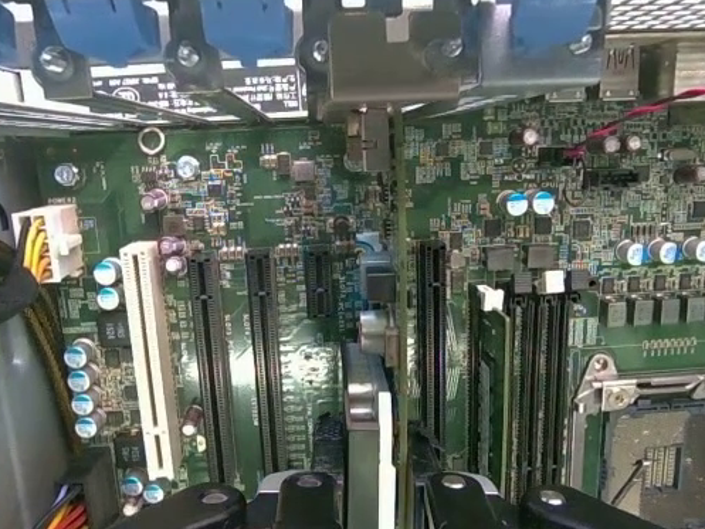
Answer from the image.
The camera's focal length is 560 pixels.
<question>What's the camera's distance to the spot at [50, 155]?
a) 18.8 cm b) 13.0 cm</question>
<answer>a</answer>
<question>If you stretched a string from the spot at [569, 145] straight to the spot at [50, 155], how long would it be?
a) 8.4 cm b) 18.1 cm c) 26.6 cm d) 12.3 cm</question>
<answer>b</answer>
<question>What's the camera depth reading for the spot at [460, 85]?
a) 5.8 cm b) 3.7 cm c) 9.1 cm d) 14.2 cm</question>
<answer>c</answer>
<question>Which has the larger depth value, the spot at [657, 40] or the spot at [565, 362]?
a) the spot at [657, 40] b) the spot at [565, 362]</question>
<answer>b</answer>
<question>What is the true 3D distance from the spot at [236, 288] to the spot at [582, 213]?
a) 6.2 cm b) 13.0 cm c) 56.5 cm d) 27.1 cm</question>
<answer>b</answer>
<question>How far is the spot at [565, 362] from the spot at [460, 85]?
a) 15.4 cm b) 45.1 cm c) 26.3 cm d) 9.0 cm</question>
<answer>a</answer>
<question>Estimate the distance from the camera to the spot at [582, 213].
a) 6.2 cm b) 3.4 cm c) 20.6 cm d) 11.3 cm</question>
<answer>c</answer>
